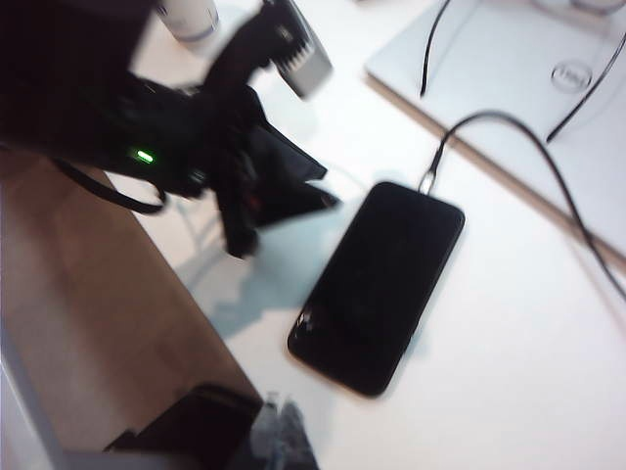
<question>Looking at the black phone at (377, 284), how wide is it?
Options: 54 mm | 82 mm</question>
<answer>82 mm</answer>
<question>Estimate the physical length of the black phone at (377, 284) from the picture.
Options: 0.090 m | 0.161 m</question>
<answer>0.161 m</answer>
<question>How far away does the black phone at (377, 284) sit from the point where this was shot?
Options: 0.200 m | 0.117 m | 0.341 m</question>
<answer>0.341 m</answer>
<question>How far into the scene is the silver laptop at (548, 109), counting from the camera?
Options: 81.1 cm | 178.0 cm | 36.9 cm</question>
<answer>36.9 cm</answer>
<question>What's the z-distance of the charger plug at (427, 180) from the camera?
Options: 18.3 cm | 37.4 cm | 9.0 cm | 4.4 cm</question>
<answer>37.4 cm</answer>
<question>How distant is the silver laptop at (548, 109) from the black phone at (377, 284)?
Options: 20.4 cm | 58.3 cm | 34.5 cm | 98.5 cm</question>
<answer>20.4 cm</answer>
